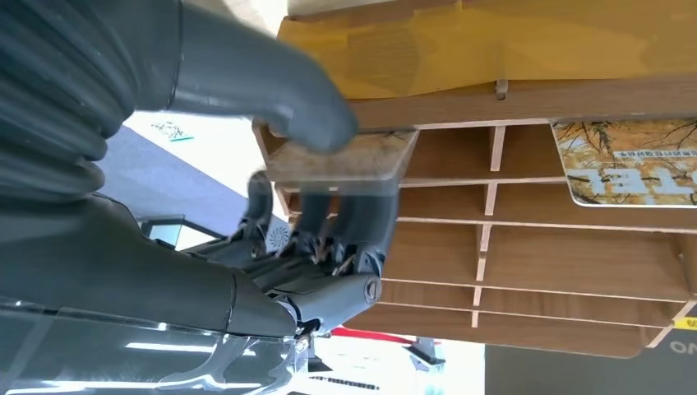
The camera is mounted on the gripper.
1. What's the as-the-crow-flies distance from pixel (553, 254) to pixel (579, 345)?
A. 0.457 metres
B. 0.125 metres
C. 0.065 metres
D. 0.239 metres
C.
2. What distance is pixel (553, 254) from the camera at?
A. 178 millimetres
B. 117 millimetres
A.
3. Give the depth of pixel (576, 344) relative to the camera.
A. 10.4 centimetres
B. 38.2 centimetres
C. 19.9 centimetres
C.
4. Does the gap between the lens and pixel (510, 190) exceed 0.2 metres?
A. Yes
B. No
B.
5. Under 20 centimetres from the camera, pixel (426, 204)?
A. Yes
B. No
A.
